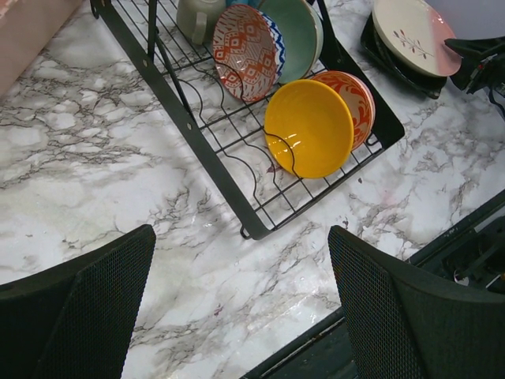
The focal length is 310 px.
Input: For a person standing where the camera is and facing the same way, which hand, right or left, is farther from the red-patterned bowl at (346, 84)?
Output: Left.
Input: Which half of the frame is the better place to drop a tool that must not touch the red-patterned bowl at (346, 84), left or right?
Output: Left.
